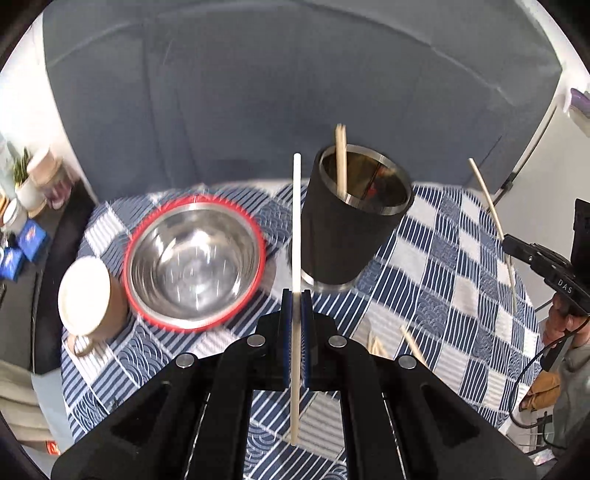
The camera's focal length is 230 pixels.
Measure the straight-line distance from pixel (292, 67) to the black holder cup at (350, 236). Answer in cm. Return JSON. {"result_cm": 23.3}
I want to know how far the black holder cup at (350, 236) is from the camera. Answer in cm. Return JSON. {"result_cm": 21.4}
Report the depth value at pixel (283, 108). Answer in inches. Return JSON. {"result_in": 11.4}
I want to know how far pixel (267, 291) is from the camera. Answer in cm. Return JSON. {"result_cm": 29.5}
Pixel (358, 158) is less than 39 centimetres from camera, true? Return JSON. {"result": true}
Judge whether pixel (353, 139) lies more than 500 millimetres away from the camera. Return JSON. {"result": false}
